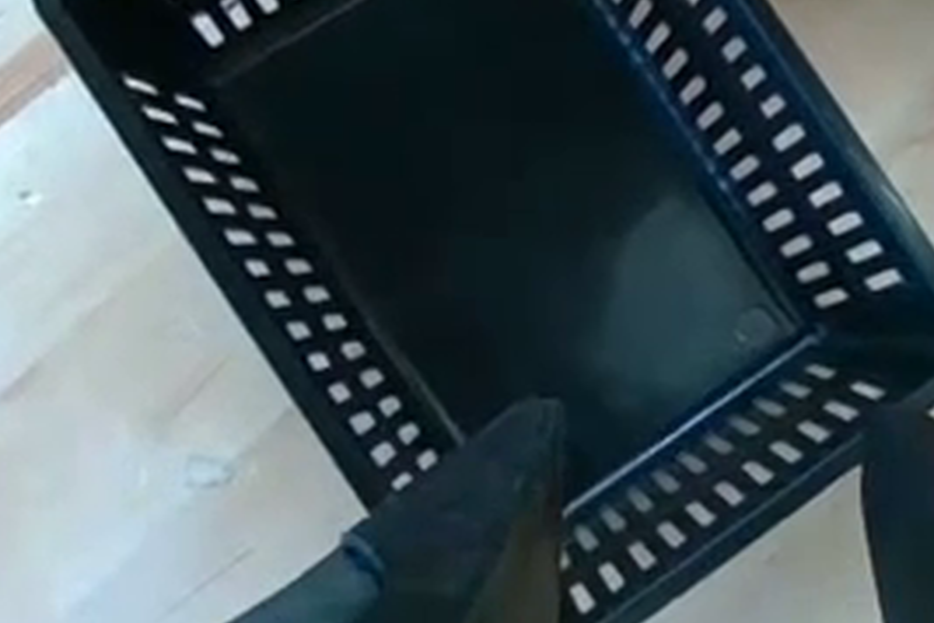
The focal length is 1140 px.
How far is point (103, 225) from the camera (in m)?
0.248
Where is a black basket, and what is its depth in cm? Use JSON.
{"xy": [501, 148], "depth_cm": 25.8}
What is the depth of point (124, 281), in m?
0.248
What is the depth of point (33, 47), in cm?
24.9
